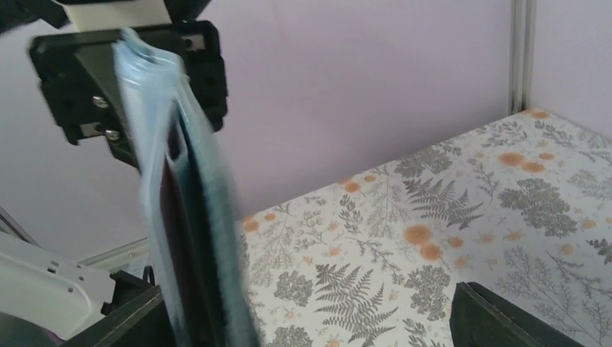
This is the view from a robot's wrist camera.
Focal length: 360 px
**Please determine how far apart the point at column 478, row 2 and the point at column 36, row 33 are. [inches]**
About 28.2 in apart.

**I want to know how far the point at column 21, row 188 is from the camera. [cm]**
Roughly 63.4 cm from the viewpoint.

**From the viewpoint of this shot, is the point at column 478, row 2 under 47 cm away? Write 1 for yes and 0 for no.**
0

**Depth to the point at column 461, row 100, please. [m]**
0.740 m or so.

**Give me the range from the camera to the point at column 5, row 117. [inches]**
The camera is 22.6 in from the point at column 5, row 117.

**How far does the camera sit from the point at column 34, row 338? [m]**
Looks like 0.595 m.

